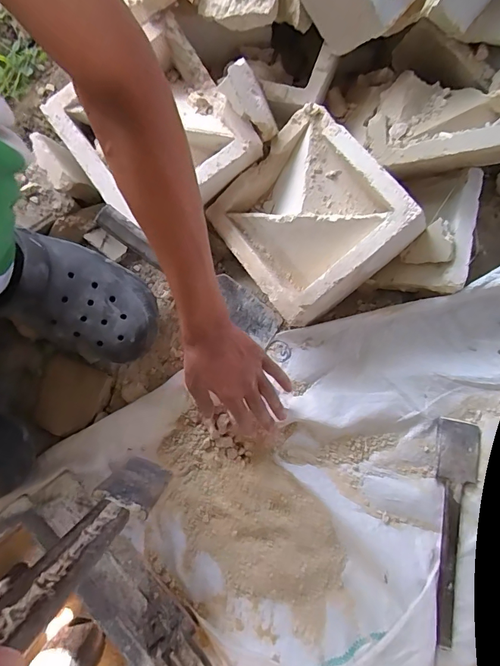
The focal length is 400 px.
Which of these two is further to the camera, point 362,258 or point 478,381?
point 478,381

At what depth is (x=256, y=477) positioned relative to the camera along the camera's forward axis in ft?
1.707

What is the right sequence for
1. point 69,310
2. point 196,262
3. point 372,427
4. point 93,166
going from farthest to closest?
1. point 372,427
2. point 93,166
3. point 69,310
4. point 196,262

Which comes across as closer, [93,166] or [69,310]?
[69,310]

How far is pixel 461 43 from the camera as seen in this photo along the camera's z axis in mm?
459

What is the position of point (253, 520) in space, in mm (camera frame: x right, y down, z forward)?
(4, 242, 513)

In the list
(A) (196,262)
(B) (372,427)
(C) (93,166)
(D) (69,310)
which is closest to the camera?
(A) (196,262)

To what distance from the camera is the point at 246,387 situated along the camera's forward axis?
0.445 m

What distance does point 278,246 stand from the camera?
52.0 cm

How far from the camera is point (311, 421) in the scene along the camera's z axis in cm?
52.2

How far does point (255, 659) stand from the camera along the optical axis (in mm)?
489

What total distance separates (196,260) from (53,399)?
0.995 feet

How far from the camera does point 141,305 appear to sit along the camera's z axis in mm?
475

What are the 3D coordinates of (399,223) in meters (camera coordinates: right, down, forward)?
(0.163, -0.120, 0.433)

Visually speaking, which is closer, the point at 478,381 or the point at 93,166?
the point at 93,166

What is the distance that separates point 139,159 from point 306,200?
23.0 cm

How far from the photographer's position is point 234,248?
0.517 metres

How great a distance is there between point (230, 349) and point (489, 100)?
411mm

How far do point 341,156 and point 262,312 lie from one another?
0.709ft

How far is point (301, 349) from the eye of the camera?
1.827 feet

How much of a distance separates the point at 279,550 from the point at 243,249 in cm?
38.9

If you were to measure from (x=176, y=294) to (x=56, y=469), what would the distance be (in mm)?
297

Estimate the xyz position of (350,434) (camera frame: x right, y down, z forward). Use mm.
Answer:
(136, 138, 538)
